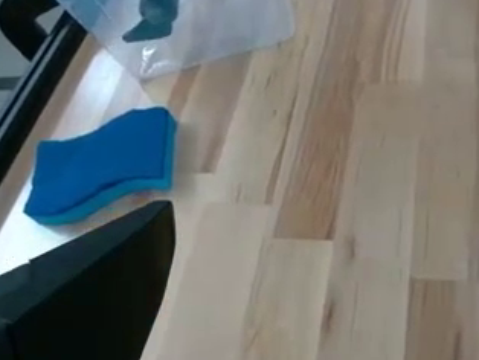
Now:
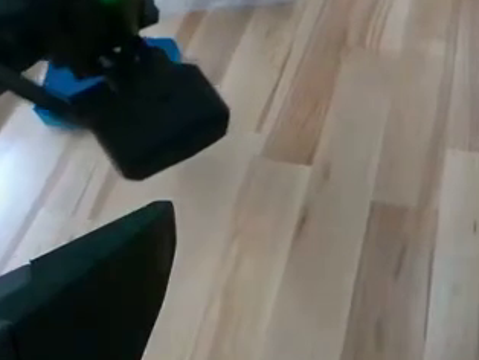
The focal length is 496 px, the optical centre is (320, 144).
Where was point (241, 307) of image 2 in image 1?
out of view
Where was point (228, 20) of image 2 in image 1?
[224, 72]
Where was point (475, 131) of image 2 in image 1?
out of view
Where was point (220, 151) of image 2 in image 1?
[228, 235]
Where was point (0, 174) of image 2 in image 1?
hidden
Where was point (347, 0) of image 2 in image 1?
[353, 27]
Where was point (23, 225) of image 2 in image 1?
hidden
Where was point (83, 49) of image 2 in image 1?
moved
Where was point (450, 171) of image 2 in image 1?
out of view
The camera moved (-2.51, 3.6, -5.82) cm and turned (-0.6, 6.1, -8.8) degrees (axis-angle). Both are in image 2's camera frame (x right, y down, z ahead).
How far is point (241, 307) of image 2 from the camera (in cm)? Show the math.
In image 1: out of view, so can't triangulate
Depth ≈ 29.1 cm
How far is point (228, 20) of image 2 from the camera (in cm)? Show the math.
In image 1: (224, 72)
Lens distortion: small
Without the rotation = (224, 72) rotated by (0.6, -6.1, 8.8) degrees = (181, 46)
Disparity in x = 181 − 228 = -47 px
Pixels from centre = 181 − 320 = -139 px
Depth = (focal length × move right − pixels from centre × move ahead) / disparity = (496 × (-2.51) − (-139) × (-5.82)) / (-47) = (-1244.96 − 808.98) / (-47) = -2053.94 / (-47) = 43.7 cm
